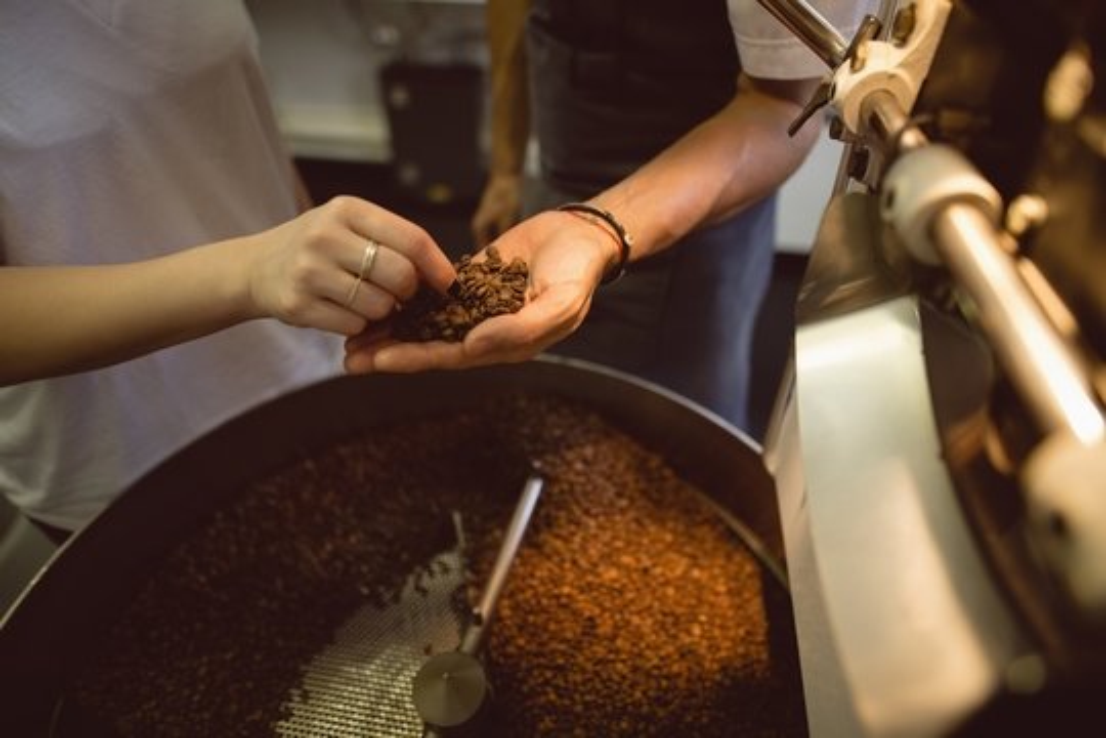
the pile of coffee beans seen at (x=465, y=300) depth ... 58 cm.
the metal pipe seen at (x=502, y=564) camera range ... 64 cm.
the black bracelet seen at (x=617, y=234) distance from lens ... 64 cm.
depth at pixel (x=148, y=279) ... 52 cm.
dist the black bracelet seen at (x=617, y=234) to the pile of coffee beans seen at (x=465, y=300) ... 13 cm.
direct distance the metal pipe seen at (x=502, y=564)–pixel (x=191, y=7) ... 46 cm.
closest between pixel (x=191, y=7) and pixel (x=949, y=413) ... Pixel (x=949, y=413).
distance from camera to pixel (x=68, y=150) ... 59 cm.
